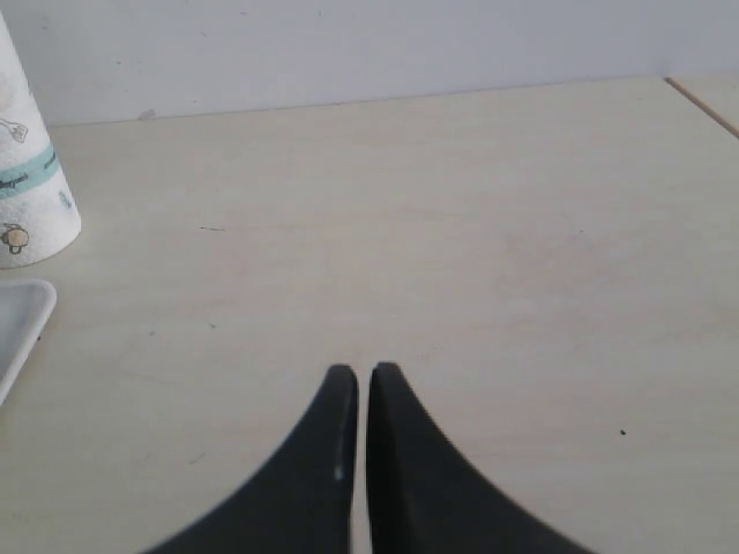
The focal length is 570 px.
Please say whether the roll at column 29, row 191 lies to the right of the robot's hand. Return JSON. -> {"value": false}
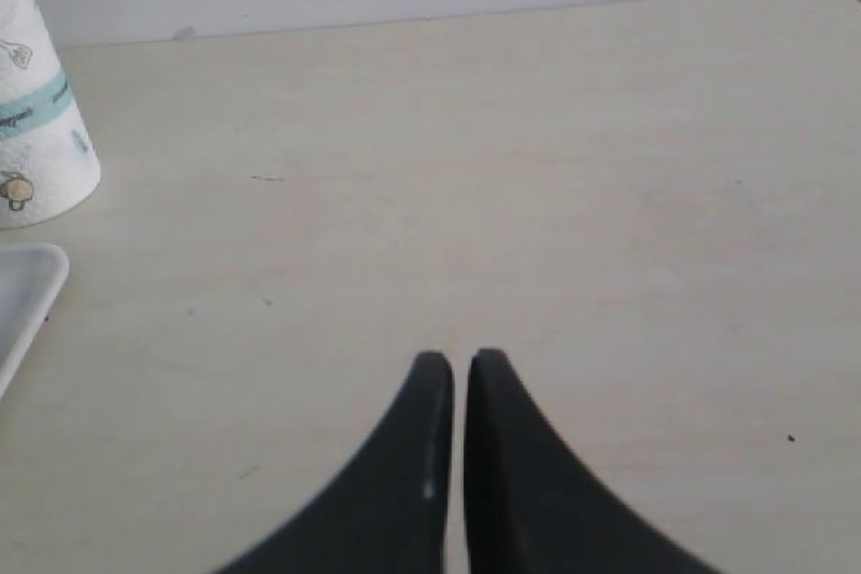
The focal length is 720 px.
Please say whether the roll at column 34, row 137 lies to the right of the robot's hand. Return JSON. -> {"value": false}
